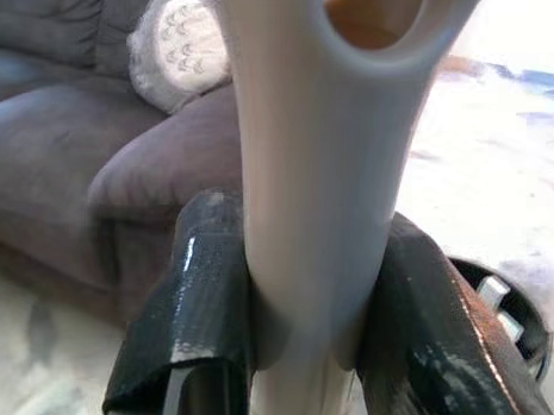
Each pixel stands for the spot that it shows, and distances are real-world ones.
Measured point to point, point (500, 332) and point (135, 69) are 116.3 cm apart.
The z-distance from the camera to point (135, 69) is 111.3 cm.
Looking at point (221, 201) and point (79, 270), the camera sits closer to point (221, 201).
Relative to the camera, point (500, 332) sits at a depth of 6.3 cm.
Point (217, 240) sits 7.1 cm from the camera.
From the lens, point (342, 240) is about 6.3 cm away.
